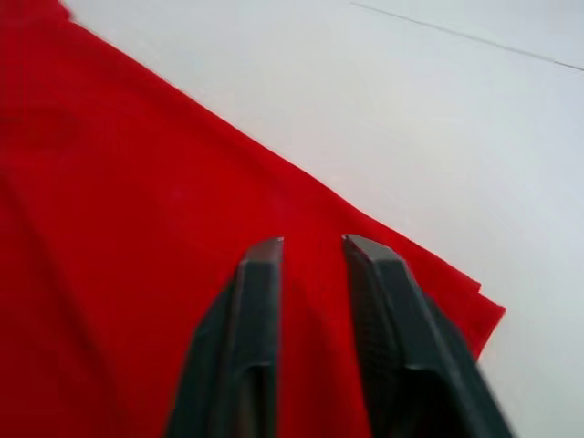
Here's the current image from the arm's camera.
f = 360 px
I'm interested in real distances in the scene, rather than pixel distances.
dist the point at <249, 167> to the point at <80, 344>?

It's about 9.3 centimeters.

Depth to the point at <282, 192>, please.

14.9 centimeters or so.

Distance of the point at <489, 294> from the lens?

Approximately 11.8 centimeters.

Along the camera's depth axis, how much farther is the point at <31, 232> than the point at <80, 344>?

3.0 centimeters more distance.

Guess how far the point at <249, 167> is from the lens.

Roughly 16.0 centimeters.

What depth does the camera see the point at <504, 350> at?

Depth: 10.6 centimeters.

does the point at <67, 277> exceed 7 centimeters in distance from the camera

yes

If you stretched a string from the point at <282, 192> straight to the point at <504, 350>, how long would it be?

roughly 9.5 centimeters

